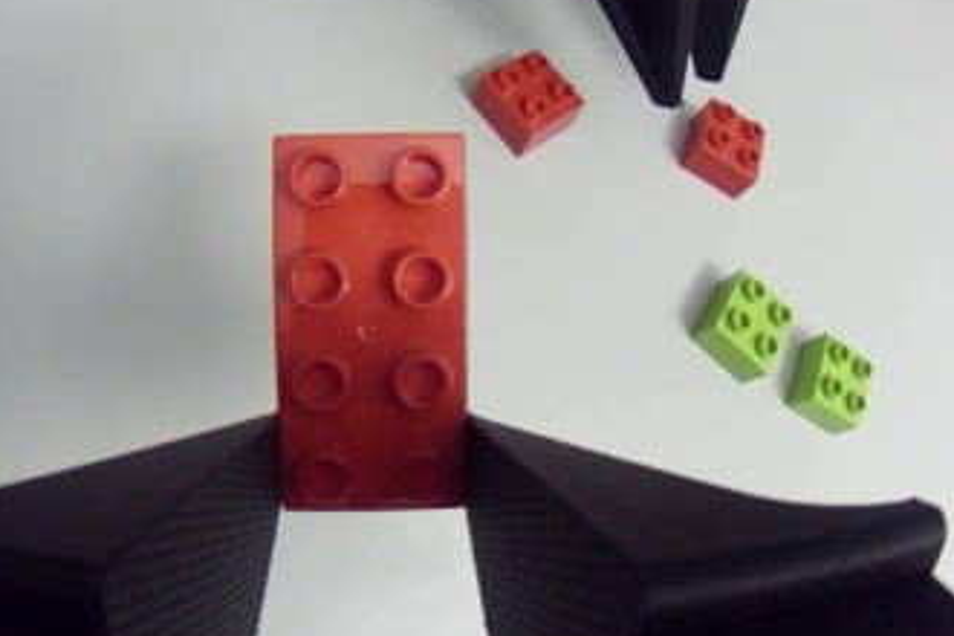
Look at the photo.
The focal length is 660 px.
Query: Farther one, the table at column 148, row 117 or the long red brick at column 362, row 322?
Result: The table
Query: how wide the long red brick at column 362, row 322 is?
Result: 3.2 cm
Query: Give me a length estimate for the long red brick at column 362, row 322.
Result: 6.4 cm
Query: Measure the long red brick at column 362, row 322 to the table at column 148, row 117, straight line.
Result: 18.0 cm
